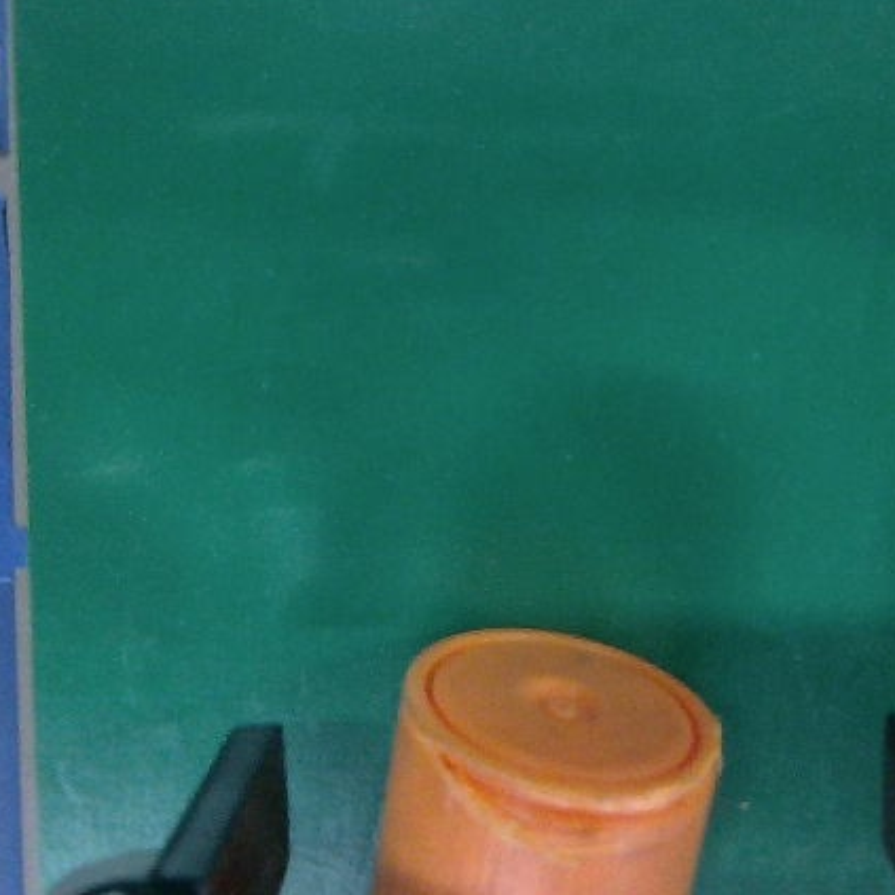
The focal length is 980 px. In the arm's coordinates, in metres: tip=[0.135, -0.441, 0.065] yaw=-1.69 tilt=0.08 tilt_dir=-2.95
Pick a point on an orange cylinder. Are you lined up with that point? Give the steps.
Orange cylinder: pixel (555, 769)
Going straight down, the gripper lands at: (580, 748)
Error right in the image ≈ -0.006 m
Error up in the image ≈ 0.013 m (as if seen from straight overhead; perspective puts the point's pixel below the landing spot)
Image right, in the arm's axes = (cos(yaw), sin(yaw)) = (cos(-1.69), sin(-1.69)) = (-0.119, -0.993)
Image up, in the arm's axes = (-sin(yaw), cos(yaw)) = (0.993, -0.119)
Move = error right · image right + error up · image up = -0.006 · (-0.119, -0.993) + 0.013 · (0.993, -0.119) = (0.014, 0.004) m
Goal = tip + move = (0.135, -0.441) + (0.014, 0.004) = (0.149, -0.437) m
Length of the move = √(0.014² + 0.004²) = 0.015 m
Lined up (within 0.02 m)? 0.015 < 0.02, so yes
